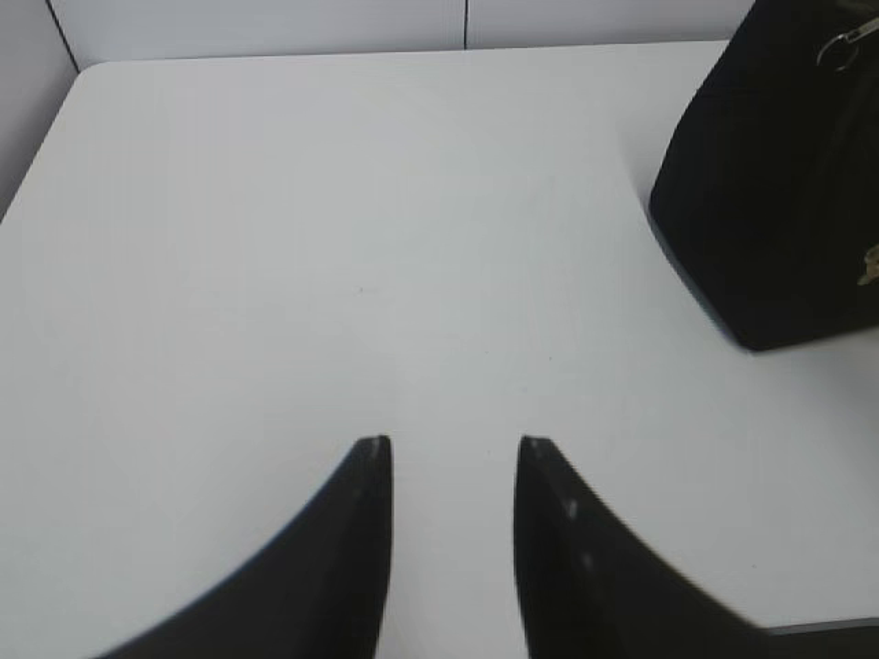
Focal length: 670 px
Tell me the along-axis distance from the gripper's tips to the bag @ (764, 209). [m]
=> 0.27
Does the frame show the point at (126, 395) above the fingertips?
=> Yes
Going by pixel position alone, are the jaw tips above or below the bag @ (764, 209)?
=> Below
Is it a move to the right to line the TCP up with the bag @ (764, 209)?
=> Yes
